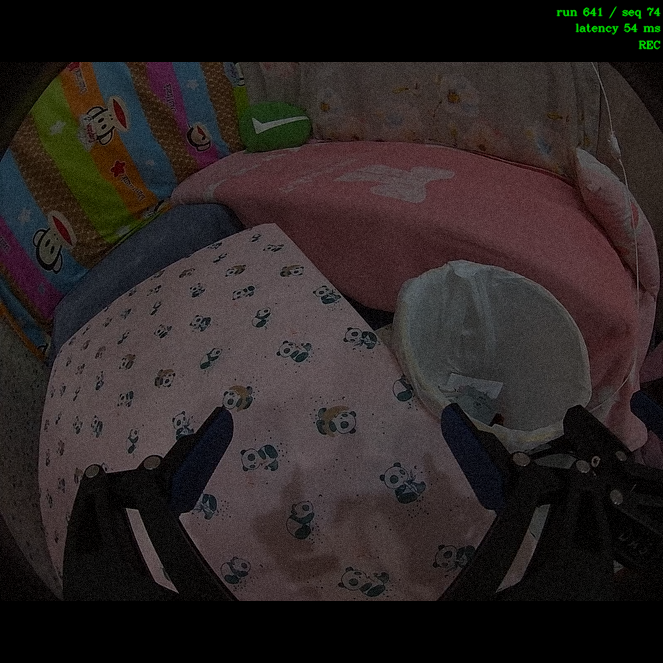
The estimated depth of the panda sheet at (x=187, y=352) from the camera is 11.0 inches.
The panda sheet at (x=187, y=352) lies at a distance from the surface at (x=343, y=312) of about 7.9 inches.
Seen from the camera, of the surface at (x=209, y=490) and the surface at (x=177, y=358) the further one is the surface at (x=177, y=358).
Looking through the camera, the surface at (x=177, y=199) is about 30.8 inches away.
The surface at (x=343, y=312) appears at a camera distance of 11.4 inches.
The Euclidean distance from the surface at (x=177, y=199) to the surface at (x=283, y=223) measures 25.3 inches.
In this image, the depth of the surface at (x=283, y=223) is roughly 21.7 inches.
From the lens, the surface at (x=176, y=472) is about 2.4 inches away.
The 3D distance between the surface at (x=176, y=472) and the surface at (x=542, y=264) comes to 17.3 inches.
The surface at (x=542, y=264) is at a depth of 10.9 inches.
